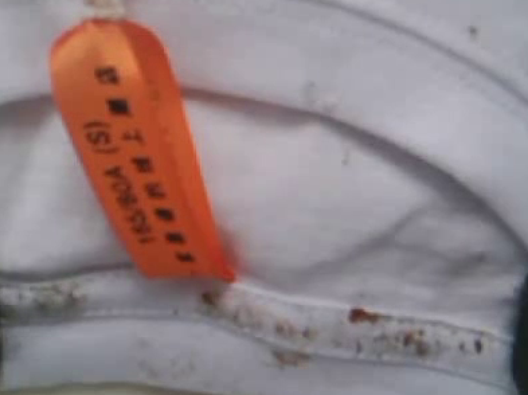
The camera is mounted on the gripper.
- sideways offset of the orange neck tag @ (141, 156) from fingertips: left: 2 cm
